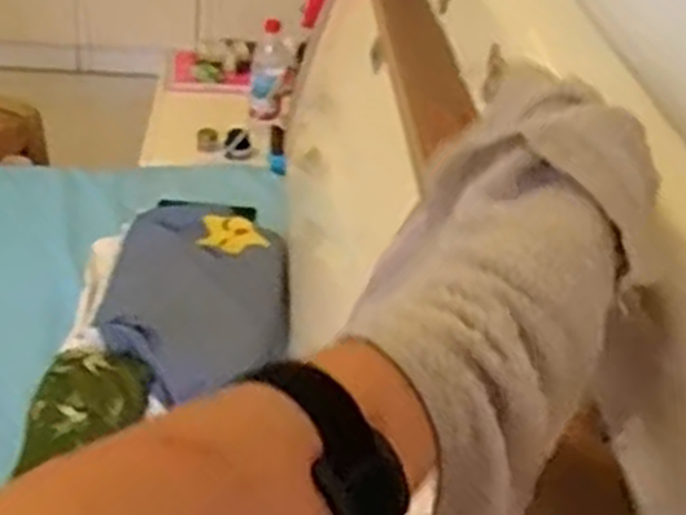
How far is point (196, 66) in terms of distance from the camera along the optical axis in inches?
87.04

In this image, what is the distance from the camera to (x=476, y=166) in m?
0.465

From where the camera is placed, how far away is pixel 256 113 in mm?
2063

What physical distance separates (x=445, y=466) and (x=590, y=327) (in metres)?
0.081

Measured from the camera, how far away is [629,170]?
0.441 metres

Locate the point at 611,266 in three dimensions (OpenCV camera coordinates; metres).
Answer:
(0.107, 0.003, 0.421)

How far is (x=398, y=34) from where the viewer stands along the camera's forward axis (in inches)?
60.92

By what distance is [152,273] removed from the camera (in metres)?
1.575

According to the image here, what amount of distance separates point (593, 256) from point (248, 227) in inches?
46.43

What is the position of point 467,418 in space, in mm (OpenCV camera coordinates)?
(44, 57, 373)

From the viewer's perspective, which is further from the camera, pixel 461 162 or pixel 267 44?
pixel 267 44

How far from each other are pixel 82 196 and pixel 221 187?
0.276 m

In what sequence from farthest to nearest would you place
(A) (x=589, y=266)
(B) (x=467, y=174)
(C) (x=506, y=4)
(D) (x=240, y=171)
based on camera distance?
1. (D) (x=240, y=171)
2. (C) (x=506, y=4)
3. (B) (x=467, y=174)
4. (A) (x=589, y=266)

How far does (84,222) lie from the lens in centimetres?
196.2

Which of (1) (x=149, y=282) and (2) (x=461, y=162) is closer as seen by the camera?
(2) (x=461, y=162)

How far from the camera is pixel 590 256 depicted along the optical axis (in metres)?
0.417

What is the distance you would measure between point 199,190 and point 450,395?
1.522m

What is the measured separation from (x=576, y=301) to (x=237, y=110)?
74.51 inches

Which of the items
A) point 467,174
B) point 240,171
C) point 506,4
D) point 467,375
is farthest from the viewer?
point 240,171

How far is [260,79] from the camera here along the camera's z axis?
2.067 metres

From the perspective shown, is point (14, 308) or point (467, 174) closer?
point (467, 174)

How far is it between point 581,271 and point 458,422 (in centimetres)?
8.5

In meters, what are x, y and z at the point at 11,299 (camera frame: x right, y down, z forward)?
(-0.664, 0.084, 2.028)
